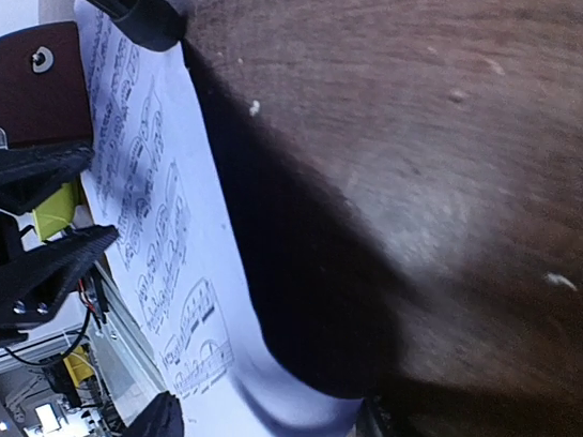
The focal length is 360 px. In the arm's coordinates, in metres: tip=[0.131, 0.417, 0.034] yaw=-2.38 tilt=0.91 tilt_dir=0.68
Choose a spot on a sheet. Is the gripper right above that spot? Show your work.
Sheet: pixel (152, 183)
Where the gripper would land: (323, 376)
Offset right in the picture ≈ -0.108 m
Offset up in the picture ≈ 0.042 m
Picture right, in the arm's axes = (cos(yaw), sin(yaw)) = (cos(-2.38), sin(-2.38)) = (-0.724, -0.690)
Picture up, in the arm's axes = (-sin(yaw), cos(yaw)) = (0.690, -0.724)
Move = offset right × picture right + offset up × picture up = -0.108 × (-0.724, -0.690) + 0.042 × (0.690, -0.724) = (0.107, 0.044) m
Goal = tip + move = (0.131, 0.417) + (0.107, 0.044) = (0.238, 0.461) m
Distance to move = √(0.107² + 0.044²) = 0.116 m
Lined up (within 0.02 m)? 0.116 ≥ 0.02, so no
